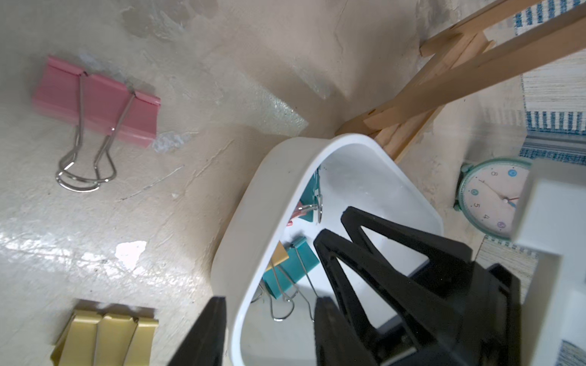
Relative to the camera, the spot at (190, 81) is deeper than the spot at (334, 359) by 7 centimetres.
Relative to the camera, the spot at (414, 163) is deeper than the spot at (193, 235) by 18 centimetres.
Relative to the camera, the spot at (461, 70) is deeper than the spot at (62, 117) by 5 centimetres.
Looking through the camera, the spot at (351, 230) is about 19 centimetres away.
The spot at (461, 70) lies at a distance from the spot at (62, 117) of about 21 centimetres.
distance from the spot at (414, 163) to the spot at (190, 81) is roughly 31 centimetres
